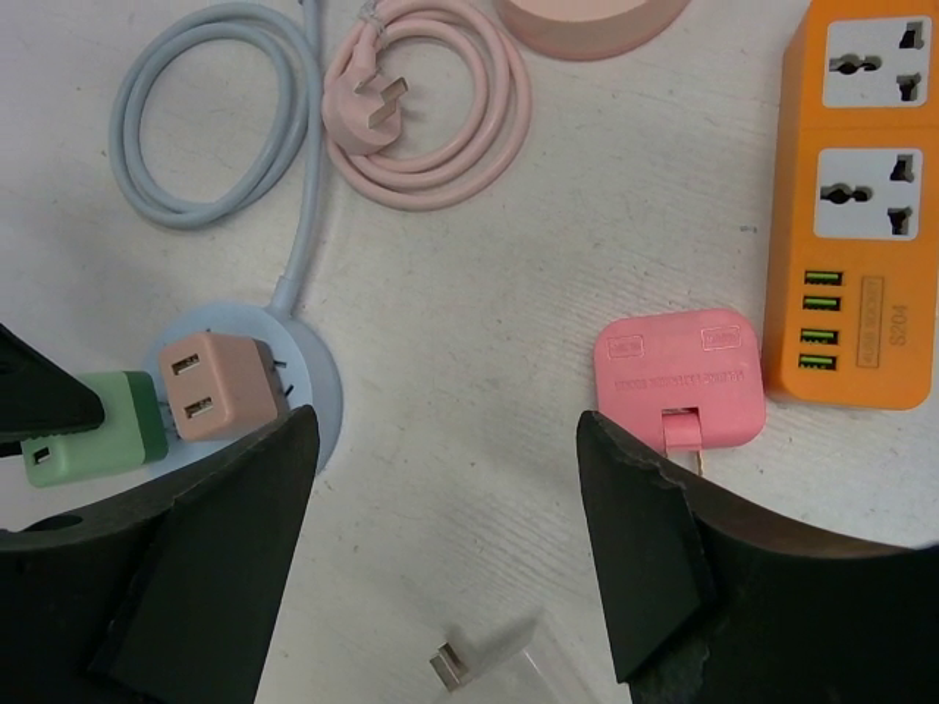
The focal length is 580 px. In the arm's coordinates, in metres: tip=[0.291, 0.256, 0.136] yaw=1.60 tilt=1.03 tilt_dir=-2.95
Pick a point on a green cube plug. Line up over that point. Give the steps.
Green cube plug: at (128, 440)
Spot straight below the gripper: (523, 427)
Gap right in the picture ≈ -0.151 m
Gap up in the picture ≈ -0.008 m
Picture right, in the arm's axes = (cos(yaw), sin(yaw)) = (cos(1.60), sin(1.60)) = (-0.029, 1.000)
Picture up, in the arm's axes = (-sin(yaw), cos(yaw)) = (-1.000, -0.029)
Move = gap right * picture right + gap up * picture up = -0.151 * (-0.029, 1.000) + (-0.008) * (-1.000, -0.029) = (0.012, -0.151) m
Target = tip + move = (0.291, 0.256) + (0.012, -0.151) = (0.303, 0.105) m
Length of the move = sqrt(0.012^2 + (-0.151)^2) = 0.151 m
Lined up before moving (within 0.02 m)? 0.151 >= 0.02, so no
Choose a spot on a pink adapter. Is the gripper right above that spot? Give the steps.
Pink adapter: at (680, 380)
Spot straight below the gripper: (523, 427)
Gap right in the picture ≈ 0.068 m
Gap up in the picture ≈ 0.020 m
Picture right, in the arm's axes = (cos(yaw), sin(yaw)) = (cos(1.60), sin(1.60)) = (-0.029, 1.000)
Picture up, in the arm's axes = (-sin(yaw), cos(yaw)) = (-1.000, -0.029)
Move = gap right * picture right + gap up * picture up = 0.068 * (-0.029, 1.000) + 0.020 * (-1.000, -0.029) = (-0.022, 0.067) m
Target = tip + move = (0.291, 0.256) + (-0.022, 0.067) = (0.269, 0.323) m
Length of the move = sqrt((-0.022)^2 + 0.067^2) = 0.071 m
Lined up (within 0.02 m)? 0.071 >= 0.02, so no
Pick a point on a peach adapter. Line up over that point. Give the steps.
Peach adapter: at (575, 30)
Spot straight below the gripper: (523, 427)
Gap right in the picture ≈ 0.029 m
Gap up in the picture ≈ 0.171 m
Picture right, in the arm's axes = (cos(yaw), sin(yaw)) = (cos(1.60), sin(1.60)) = (-0.029, 1.000)
Picture up, in the arm's axes = (-sin(yaw), cos(yaw)) = (-1.000, -0.029)
Move = gap right * picture right + gap up * picture up = 0.029 * (-0.029, 1.000) + 0.171 * (-1.000, -0.029) = (-0.172, 0.024) m
Target = tip + move = (0.291, 0.256) + (-0.172, 0.024) = (0.119, 0.280) m
Length of the move = sqrt((-0.172)^2 + 0.024^2) = 0.174 m
Lined up before moving (within 0.02 m)? 0.174 >= 0.02, so no
